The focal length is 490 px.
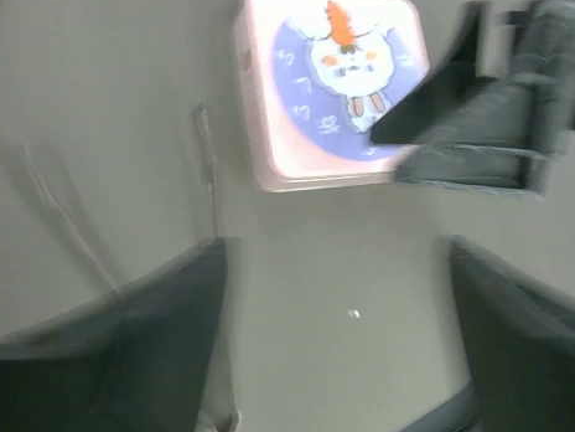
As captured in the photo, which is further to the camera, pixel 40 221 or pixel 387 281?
pixel 387 281

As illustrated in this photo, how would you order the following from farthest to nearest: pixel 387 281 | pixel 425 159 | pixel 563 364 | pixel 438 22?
1. pixel 438 22
2. pixel 387 281
3. pixel 425 159
4. pixel 563 364

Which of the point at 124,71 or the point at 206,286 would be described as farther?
the point at 124,71

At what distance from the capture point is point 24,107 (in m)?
0.395

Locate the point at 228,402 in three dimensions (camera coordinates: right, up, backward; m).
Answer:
(-0.048, -0.153, -0.414)

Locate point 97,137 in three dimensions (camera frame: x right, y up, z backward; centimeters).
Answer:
(-15.6, 6.5, -41.1)

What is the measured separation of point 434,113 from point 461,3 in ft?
1.190

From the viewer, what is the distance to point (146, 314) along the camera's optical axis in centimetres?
9.4

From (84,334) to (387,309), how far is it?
0.425 meters

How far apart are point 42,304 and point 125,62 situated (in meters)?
0.209

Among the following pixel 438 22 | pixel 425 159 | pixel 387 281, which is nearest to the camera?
pixel 425 159

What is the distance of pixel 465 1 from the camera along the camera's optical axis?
58.9 centimetres

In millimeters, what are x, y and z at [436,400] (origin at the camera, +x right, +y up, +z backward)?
(150, -184, -483)

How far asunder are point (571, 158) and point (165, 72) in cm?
52.6

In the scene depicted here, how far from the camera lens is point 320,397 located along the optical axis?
441 mm

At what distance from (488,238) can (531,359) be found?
0.496 metres

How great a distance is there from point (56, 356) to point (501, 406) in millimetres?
86

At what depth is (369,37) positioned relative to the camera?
1.460 feet

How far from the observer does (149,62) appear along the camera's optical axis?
435 mm

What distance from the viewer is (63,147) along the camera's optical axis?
15.78 inches

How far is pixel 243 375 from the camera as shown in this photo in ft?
1.384

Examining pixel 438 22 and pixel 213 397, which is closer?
pixel 213 397

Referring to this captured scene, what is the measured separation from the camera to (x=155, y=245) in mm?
414
